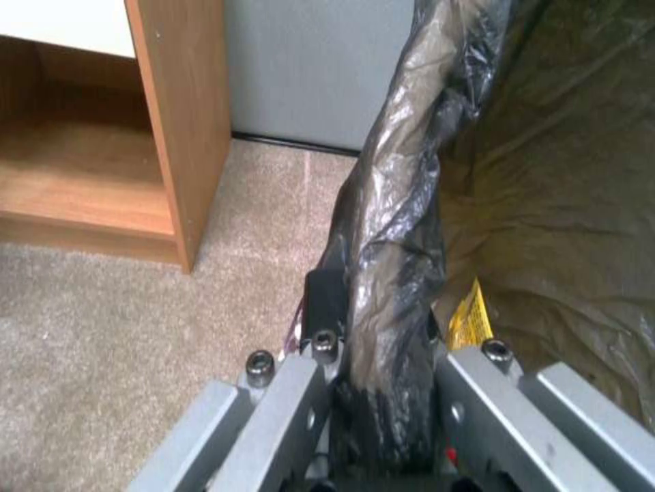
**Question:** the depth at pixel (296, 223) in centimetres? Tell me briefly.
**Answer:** About 66.9 centimetres from the camera.

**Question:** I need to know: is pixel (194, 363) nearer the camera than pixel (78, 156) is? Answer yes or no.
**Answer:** yes

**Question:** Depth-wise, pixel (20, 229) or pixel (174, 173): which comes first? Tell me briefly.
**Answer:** Pretty sure it's pixel (174, 173).

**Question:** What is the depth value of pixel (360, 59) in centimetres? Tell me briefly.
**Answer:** It's 66.1 centimetres away.

